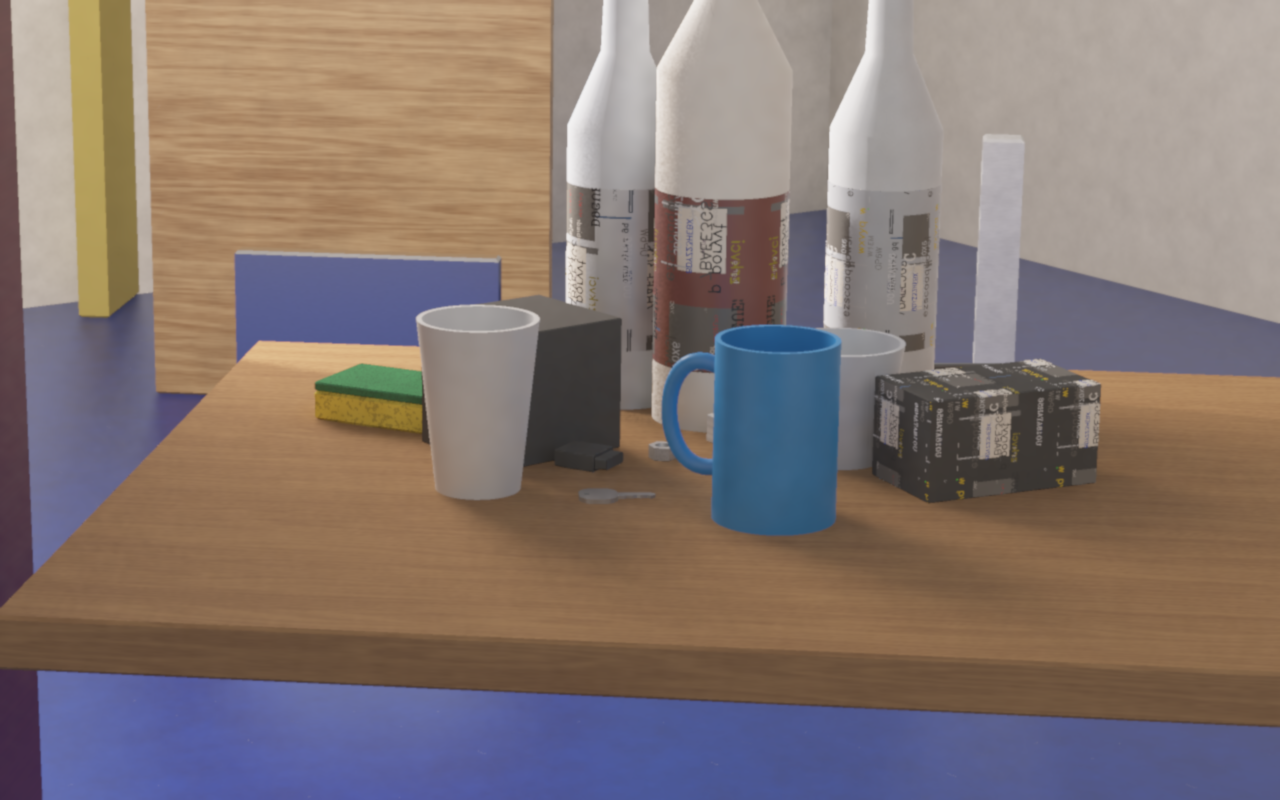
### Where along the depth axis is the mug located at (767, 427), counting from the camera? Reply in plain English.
I'd estimate 1.65 m.

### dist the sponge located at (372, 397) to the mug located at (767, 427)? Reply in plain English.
My estimate is 0.34 m.

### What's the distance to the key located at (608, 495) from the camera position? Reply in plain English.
About 1.73 m from the camera.

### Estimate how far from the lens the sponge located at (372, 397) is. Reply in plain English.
Roughly 1.88 m.

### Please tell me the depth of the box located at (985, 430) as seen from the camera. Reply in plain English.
About 1.74 m from the camera.

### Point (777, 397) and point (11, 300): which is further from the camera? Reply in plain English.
Point (11, 300), I'd say.

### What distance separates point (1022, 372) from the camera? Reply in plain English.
Approximately 1.79 m.

